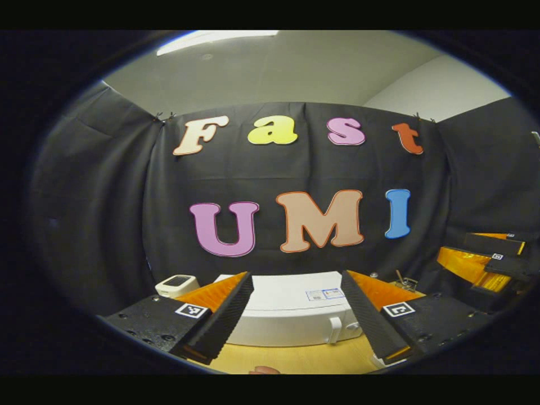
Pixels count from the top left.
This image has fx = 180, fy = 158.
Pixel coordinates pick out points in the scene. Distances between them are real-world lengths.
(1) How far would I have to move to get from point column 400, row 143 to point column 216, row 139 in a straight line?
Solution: 0.850 metres
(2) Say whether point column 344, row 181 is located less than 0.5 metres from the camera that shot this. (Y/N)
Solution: N
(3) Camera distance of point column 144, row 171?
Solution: 0.694 metres
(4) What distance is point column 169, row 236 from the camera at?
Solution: 0.676 metres
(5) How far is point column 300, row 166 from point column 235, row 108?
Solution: 0.448 metres
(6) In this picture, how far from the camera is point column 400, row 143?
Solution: 0.644 metres
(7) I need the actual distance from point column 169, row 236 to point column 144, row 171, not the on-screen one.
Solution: 0.368 metres
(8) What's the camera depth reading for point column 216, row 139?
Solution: 0.710 metres
